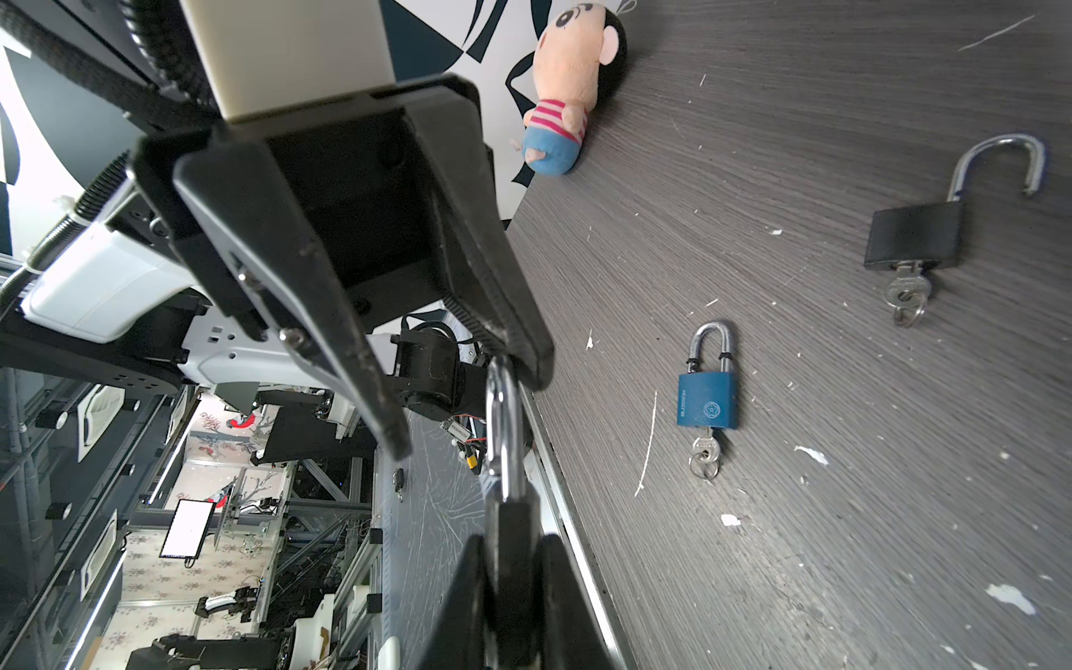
Longest side of the padlock near column 705, row 392 — how long? Answer in a sentence.
Answer:
Physically, the padlock near column 705, row 392 is about 7.3 centimeters in length.
